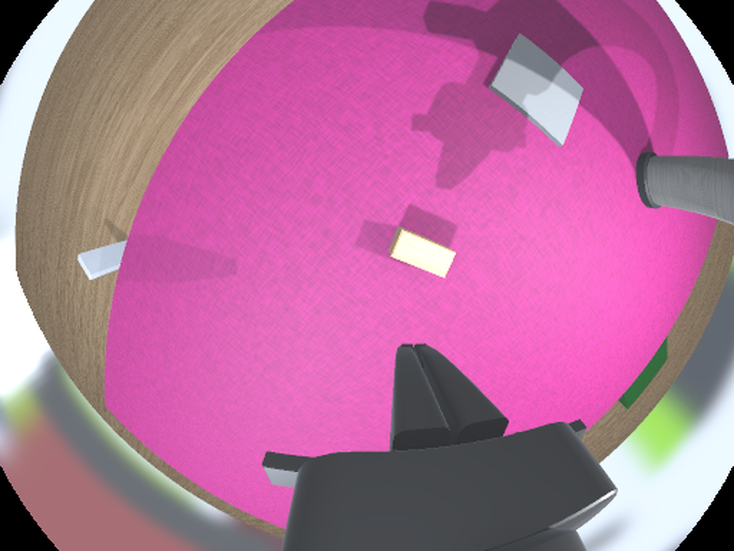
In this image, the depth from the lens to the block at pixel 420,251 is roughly 0.218 metres.
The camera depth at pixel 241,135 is 0.223 metres.
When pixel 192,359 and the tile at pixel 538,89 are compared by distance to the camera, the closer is the tile at pixel 538,89.
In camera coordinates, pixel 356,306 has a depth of 0.273 metres.
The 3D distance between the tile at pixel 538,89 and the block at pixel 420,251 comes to 0.238 metres.
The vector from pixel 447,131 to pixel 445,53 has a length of 0.096 metres.
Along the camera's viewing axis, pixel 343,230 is 0.250 metres out.
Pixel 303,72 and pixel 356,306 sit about 0.259 metres from each other.
